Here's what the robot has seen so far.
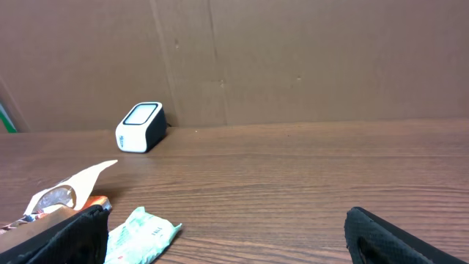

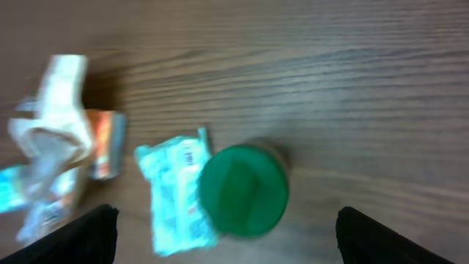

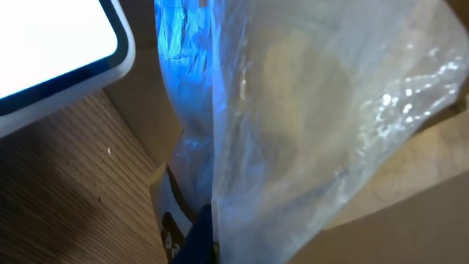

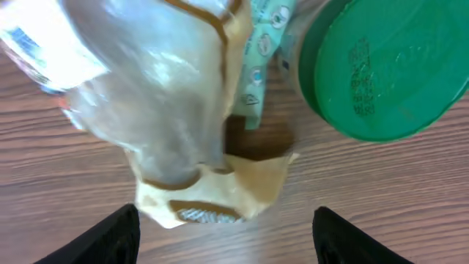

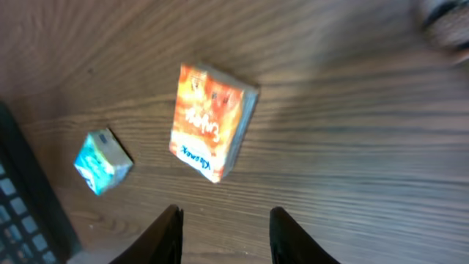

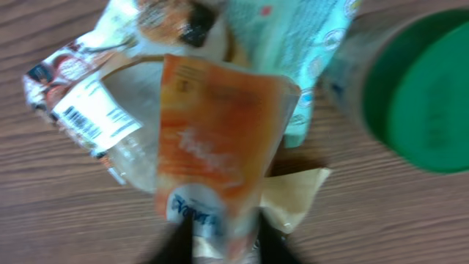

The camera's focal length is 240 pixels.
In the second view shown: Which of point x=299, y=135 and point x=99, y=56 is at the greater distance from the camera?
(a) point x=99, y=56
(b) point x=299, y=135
a
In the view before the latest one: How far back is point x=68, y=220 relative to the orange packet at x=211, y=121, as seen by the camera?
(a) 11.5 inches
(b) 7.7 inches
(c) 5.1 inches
a
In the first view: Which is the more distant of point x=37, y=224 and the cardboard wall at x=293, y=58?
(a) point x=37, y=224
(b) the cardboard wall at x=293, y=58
b
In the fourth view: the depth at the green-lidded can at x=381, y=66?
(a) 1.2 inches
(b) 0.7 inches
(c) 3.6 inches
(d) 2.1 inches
c
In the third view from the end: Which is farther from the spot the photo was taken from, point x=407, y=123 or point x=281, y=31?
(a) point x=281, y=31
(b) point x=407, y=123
a
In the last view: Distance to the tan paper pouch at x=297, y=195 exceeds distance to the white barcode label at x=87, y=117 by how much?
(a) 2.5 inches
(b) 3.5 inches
a
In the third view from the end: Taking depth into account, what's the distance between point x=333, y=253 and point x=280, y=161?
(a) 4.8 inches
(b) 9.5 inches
a
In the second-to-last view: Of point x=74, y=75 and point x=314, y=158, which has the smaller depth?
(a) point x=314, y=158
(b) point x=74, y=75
a
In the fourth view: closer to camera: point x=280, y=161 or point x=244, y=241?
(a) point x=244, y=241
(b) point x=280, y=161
b
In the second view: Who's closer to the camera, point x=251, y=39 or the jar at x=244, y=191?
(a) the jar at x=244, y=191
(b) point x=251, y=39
a
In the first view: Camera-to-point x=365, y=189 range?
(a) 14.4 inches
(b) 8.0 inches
a
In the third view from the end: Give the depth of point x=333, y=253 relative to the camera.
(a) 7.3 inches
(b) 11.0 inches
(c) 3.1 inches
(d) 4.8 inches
c
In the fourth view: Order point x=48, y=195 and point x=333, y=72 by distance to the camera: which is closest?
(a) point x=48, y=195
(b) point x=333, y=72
b
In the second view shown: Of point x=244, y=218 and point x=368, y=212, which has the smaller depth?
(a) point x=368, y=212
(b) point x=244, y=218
b
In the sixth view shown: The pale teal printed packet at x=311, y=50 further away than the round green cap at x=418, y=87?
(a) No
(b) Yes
b
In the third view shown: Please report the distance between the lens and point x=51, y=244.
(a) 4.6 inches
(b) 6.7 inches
b
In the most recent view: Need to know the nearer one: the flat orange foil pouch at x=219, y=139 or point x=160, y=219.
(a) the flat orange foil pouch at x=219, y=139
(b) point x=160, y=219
a
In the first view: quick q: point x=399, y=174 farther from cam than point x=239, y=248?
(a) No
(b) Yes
b
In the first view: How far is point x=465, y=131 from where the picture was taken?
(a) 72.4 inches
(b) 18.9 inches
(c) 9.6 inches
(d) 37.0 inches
b
